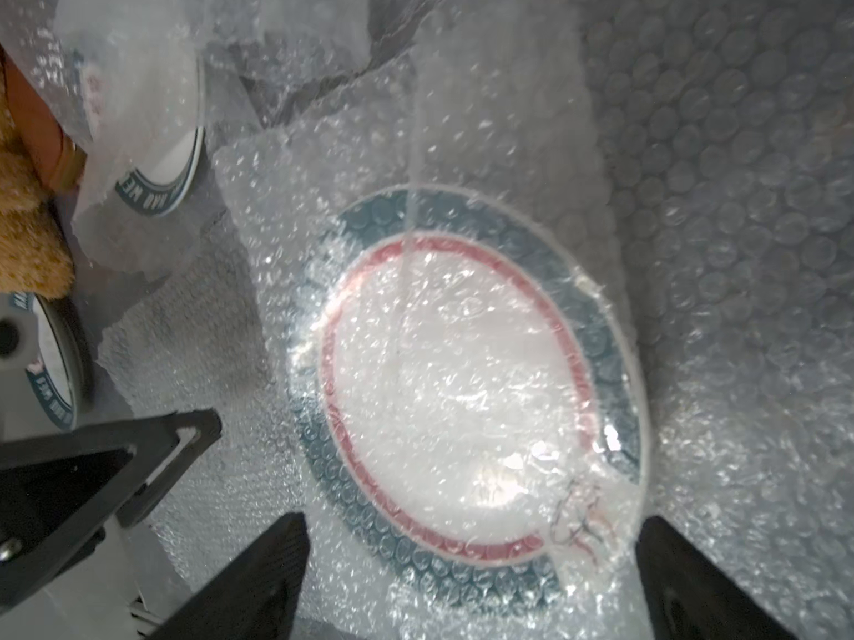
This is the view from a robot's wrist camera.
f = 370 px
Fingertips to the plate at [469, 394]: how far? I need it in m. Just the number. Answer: 0.089
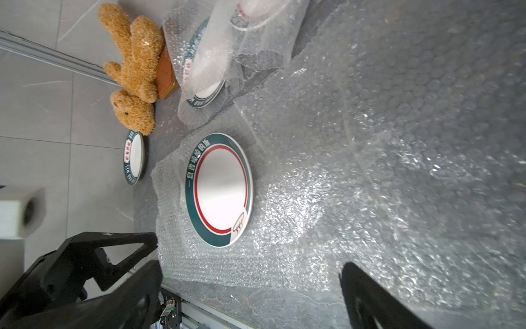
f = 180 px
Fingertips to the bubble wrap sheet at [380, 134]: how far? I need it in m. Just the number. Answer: 0.194
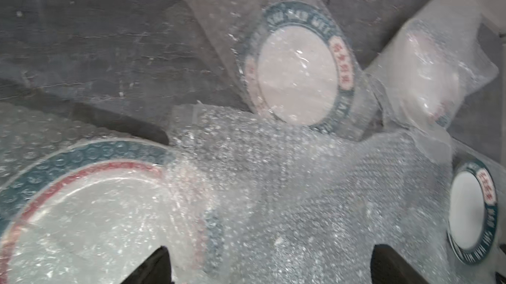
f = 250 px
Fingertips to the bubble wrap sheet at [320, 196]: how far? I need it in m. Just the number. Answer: 0.265
